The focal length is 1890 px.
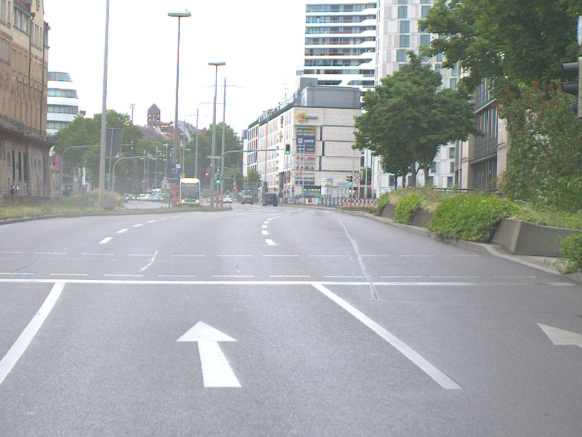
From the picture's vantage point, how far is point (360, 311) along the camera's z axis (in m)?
18.3

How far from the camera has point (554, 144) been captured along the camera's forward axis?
4056cm

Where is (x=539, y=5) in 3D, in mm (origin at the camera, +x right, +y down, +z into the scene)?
(5960, -5061, 45350)

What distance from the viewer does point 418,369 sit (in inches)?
529

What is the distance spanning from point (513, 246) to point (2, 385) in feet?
60.5

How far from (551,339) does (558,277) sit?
25.5 ft

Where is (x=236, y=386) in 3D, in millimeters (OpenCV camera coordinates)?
(-362, 1109, 12575)

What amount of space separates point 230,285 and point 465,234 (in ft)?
41.8

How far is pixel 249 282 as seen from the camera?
2234 centimetres

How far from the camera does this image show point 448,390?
1238 centimetres

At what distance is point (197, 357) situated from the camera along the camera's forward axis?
14225 millimetres

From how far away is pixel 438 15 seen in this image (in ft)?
191

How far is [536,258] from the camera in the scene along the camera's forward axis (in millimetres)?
27658

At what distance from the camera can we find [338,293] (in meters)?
20.5

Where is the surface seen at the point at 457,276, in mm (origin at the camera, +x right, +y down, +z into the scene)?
(2090, 717, 23901)
